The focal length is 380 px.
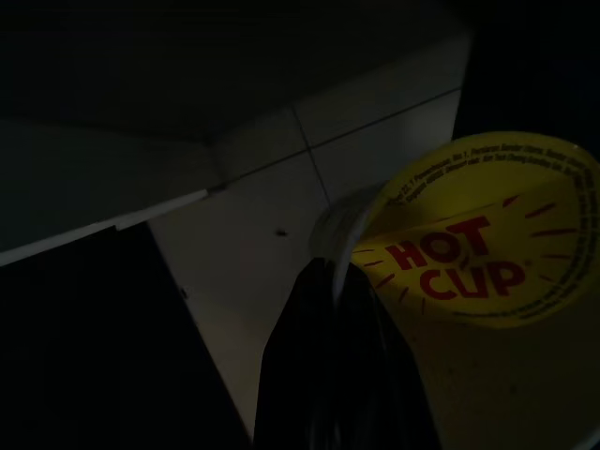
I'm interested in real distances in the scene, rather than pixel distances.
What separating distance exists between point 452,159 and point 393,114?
1.893 ft

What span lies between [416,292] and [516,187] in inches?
2.21

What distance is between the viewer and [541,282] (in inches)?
5.15

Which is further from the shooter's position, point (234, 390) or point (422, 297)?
point (234, 390)

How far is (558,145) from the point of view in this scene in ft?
0.332

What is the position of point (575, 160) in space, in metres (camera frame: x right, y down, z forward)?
(0.074, -0.018, 0.104)

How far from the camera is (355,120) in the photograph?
65.6cm

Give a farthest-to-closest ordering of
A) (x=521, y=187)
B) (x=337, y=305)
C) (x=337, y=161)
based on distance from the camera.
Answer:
1. (x=337, y=161)
2. (x=521, y=187)
3. (x=337, y=305)

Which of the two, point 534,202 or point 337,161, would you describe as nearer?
point 534,202

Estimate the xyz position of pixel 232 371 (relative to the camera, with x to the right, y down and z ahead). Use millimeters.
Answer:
(-157, 319, 845)

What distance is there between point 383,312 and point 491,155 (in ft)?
0.187

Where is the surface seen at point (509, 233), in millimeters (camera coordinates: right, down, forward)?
(67, 2, 124)

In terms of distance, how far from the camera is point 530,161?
105 mm

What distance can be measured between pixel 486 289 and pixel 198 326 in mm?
759

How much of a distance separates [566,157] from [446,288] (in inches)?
2.43

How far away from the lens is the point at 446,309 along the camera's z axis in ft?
0.490

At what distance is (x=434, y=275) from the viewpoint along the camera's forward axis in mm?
144

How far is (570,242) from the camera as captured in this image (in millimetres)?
121

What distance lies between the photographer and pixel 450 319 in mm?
151

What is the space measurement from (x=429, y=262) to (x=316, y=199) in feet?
1.865

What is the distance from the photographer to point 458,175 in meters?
0.112

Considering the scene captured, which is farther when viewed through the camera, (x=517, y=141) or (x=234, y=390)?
(x=234, y=390)

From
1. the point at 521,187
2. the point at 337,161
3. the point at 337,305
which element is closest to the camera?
the point at 337,305
